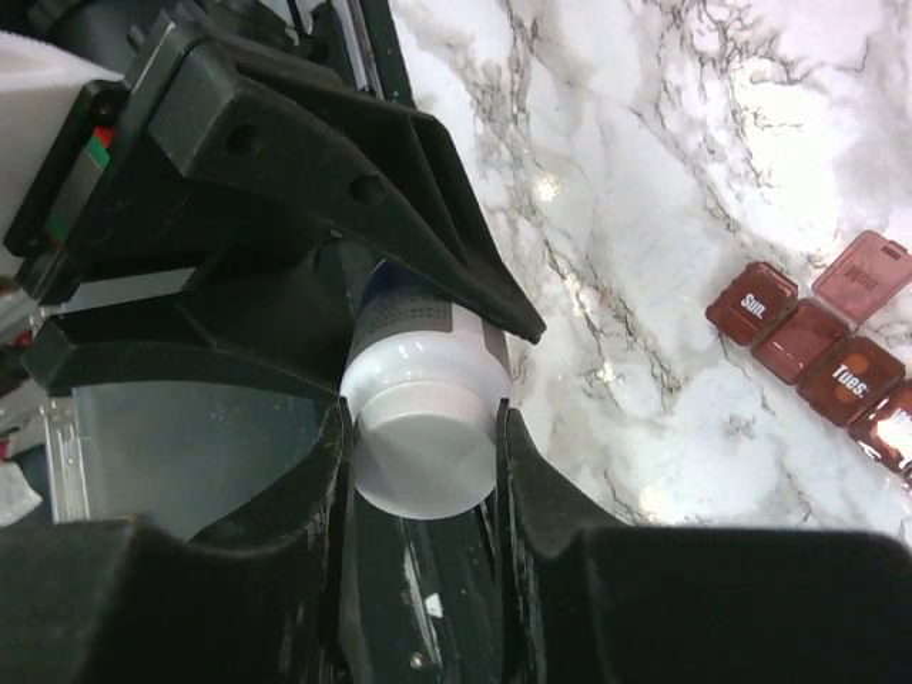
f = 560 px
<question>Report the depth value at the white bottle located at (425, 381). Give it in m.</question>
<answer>0.141</answer>
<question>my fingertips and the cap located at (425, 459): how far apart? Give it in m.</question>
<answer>0.014</answer>
